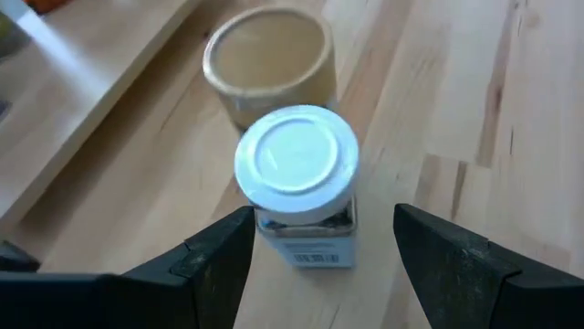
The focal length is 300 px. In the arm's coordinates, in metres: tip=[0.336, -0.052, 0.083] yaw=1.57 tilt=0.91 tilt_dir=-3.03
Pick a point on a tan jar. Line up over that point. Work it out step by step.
Tan jar: at (265, 59)
Where the gripper would land: (321, 219)
Offset right in the picture ~ -0.022 m
Offset up in the picture ~ 0.077 m
Picture right, in the arm's axes = (cos(yaw), sin(yaw)) = (cos(1.57), sin(1.57)) = (0.001, 1.000)
Picture up, in the arm's axes = (-sin(yaw), cos(yaw)) = (-1.000, 0.001)
Move = offset right * picture right + offset up * picture up = -0.022 * (0.001, 1.000) + 0.077 * (-1.000, 0.001) = (-0.077, -0.022) m
Target = tip + move = (0.336, -0.052) + (-0.077, -0.022) = (0.259, -0.074) m
Length of the move = sqrt((-0.077)**2 + (-0.022)**2) = 0.080 m
Lined up before moving (within 0.02 m)? 0.080 >= 0.02, so no
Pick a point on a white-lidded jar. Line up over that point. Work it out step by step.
White-lidded jar: at (297, 164)
Where the gripper would land: (321, 219)
Offset right in the picture ~ -0.007 m
Offset up in the picture ~ 0.014 m
Picture right, in the arm's axes = (cos(yaw), sin(yaw)) = (cos(1.57), sin(1.57)) = (0.001, 1.000)
Picture up, in the arm's axes = (-sin(yaw), cos(yaw)) = (-1.000, 0.001)
Move = offset right * picture right + offset up * picture up = -0.007 * (0.001, 1.000) + 0.014 * (-1.000, 0.001) = (-0.014, -0.007) m
Target = tip + move = (0.336, -0.052) + (-0.014, -0.007) = (0.322, -0.059) m
Length of the move = sqrt((-0.014)**2 + (-0.007)**2) = 0.016 m
Lined up before moving (within 0.02 m)? 0.016 < 0.02, so yes
